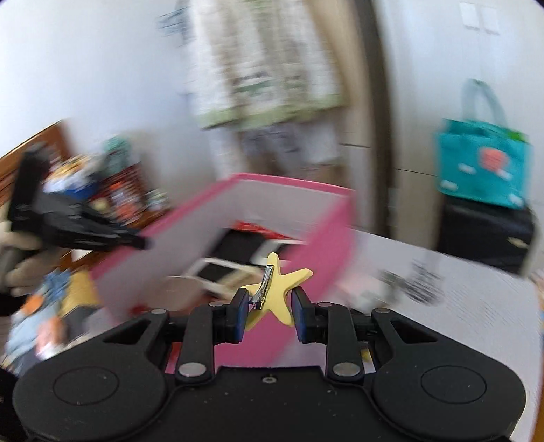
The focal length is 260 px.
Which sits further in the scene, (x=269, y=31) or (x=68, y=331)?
(x=269, y=31)

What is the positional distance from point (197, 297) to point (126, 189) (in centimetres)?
87.6

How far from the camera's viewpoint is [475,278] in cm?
26.7

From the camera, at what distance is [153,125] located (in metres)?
1.205

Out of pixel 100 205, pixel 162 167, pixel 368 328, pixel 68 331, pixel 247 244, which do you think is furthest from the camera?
pixel 162 167

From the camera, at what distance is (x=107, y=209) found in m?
0.980

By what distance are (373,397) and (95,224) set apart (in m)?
0.299

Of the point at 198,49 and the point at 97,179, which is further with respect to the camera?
the point at 97,179

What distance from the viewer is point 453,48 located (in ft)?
1.733

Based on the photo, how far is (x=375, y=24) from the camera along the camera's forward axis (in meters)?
0.850

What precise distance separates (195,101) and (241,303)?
0.805 metres

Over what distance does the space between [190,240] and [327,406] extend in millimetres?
367

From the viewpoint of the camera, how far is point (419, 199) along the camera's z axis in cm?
90.1

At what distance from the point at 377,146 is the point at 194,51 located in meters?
0.869

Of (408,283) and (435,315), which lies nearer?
(435,315)

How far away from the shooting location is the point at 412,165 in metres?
0.857

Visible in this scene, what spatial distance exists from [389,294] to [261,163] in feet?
4.184

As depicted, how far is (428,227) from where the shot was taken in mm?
930

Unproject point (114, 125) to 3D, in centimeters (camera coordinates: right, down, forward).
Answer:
(-78.1, -49.1, 107.0)

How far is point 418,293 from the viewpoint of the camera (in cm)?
27.9

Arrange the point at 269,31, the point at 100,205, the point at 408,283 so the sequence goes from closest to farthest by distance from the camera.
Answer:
the point at 408,283, the point at 269,31, the point at 100,205

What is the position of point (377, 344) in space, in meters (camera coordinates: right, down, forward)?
(0.036, 0.041, 0.075)

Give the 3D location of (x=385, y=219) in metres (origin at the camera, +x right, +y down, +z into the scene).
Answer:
(0.587, -0.014, 1.266)
